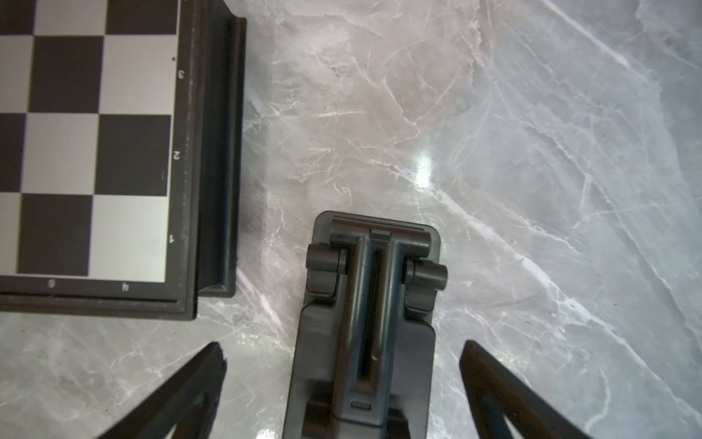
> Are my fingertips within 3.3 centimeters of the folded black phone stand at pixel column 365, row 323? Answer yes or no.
yes
